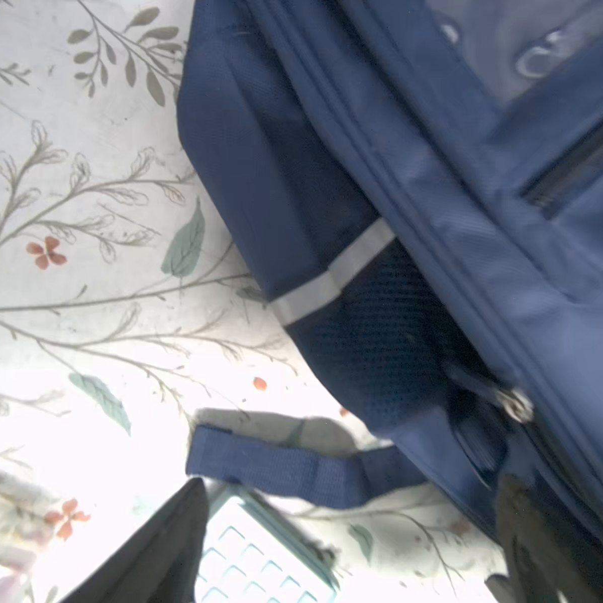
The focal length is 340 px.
Is the zipper at [583, 162] the wrong answer to 'which is more to the left in this image, the zipper at [583, 162] or the strap at [331, 482]?'
Yes

If you edit the photo so the zipper at [583, 162] and the strap at [331, 482] trade places, would the strap at [331, 482] then be on the left or right of the zipper at [583, 162]?
Right

Would the zipper at [583, 162] need a longer hook than the strap at [331, 482] to pull it in to the camera?
No

A laser rangefinder at the camera fires one pulse that strikes both the strap at [331, 482] and the zipper at [583, 162]. Does the reflection off the strap at [331, 482] come back later?
Yes

If this picture were rotated 90 degrees clockwise, which of the zipper at [583, 162] or the strap at [331, 482] would be further left?
The strap

